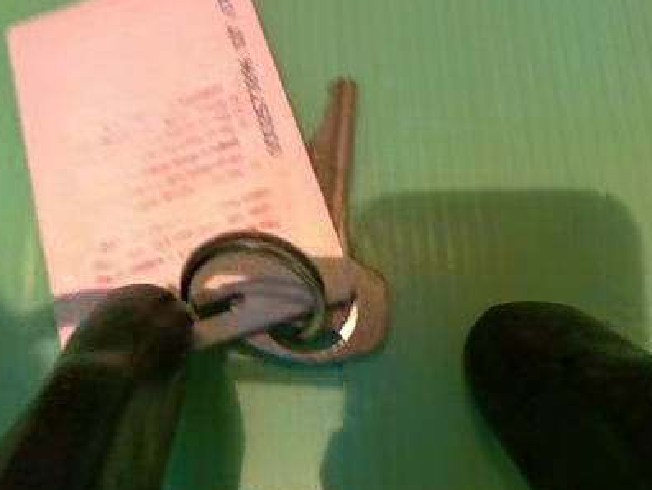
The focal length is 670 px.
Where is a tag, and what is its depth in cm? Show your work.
Location: (165, 145)
Edges: (33, 190), (287, 99)
Size in pixels = sqrt((287 - 33)^2 + (190 - 99)^2) = 270 px
True size: about 4.9 cm
Distance from the camera = focal length * true size / size in pixels = 670 * 4.9 / 270 = 12.2 cm
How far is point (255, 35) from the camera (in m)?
0.124
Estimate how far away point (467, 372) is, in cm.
10.6
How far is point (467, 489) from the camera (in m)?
0.101
